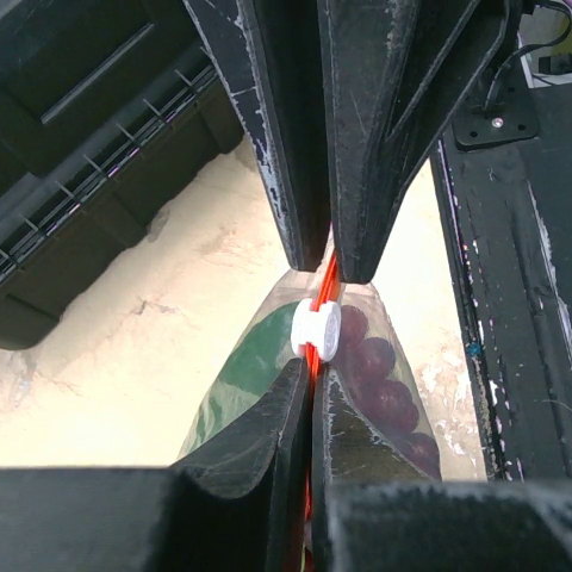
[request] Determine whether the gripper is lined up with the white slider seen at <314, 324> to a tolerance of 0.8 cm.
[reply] no
